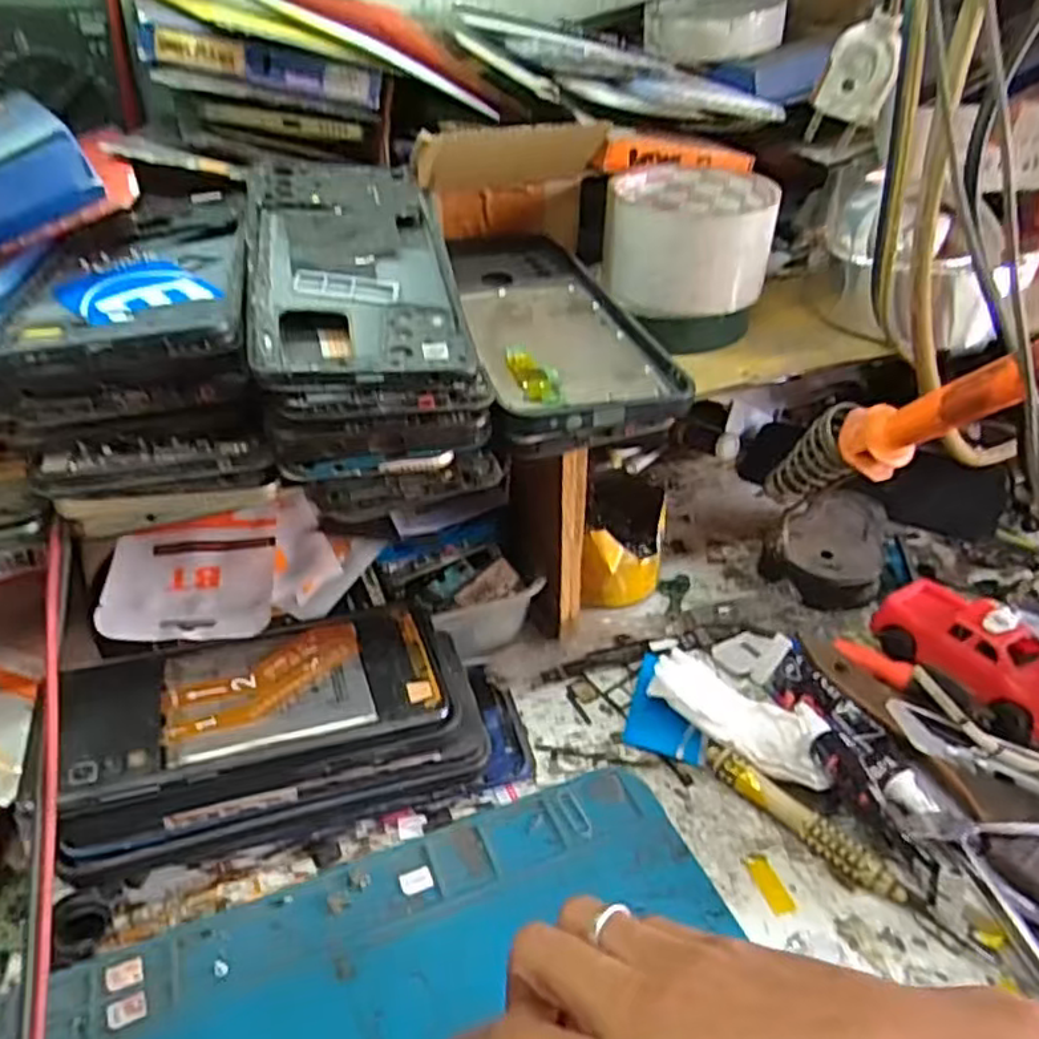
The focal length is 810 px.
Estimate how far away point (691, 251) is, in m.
0.381
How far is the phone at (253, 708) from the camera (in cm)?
33.0
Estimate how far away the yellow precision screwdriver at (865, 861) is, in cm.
33.9
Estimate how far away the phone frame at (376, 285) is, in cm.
30.3
